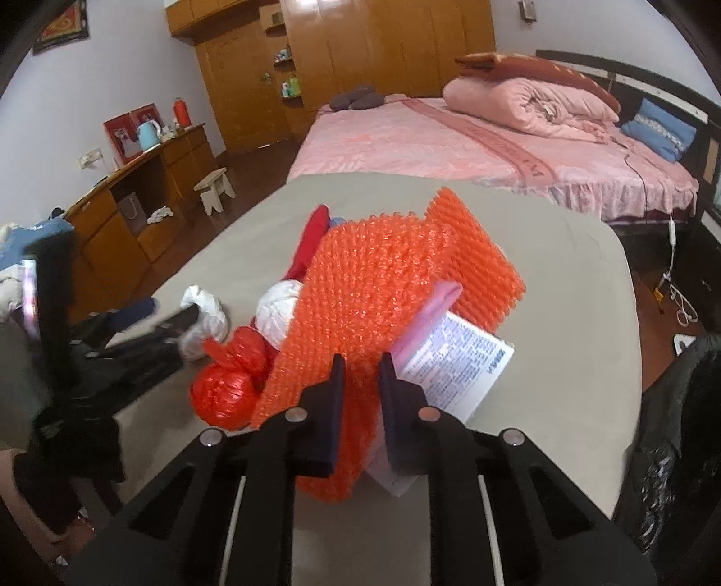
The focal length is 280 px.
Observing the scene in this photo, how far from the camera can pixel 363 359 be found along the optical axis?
12.7 centimetres

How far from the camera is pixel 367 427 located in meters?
0.112

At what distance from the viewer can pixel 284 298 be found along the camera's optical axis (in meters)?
0.192

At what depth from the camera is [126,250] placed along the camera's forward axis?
1.073 meters

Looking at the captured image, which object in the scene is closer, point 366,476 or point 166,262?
point 366,476

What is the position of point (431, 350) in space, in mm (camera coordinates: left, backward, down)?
(-40, -152, 31)

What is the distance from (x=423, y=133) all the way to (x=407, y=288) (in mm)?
891

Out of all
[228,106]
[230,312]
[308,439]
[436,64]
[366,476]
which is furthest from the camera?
[228,106]

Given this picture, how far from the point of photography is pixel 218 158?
2.990 metres

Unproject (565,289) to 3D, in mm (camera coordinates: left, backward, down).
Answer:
(-196, -213, -6)

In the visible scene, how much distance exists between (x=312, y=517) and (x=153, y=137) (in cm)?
224.5

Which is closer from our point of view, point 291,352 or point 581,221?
point 291,352

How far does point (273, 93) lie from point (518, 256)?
3.672m

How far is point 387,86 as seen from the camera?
2358 mm

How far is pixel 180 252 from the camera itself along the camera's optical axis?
1.436 m

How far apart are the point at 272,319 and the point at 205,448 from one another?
0.443 ft

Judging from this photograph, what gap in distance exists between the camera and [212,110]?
2.689 meters
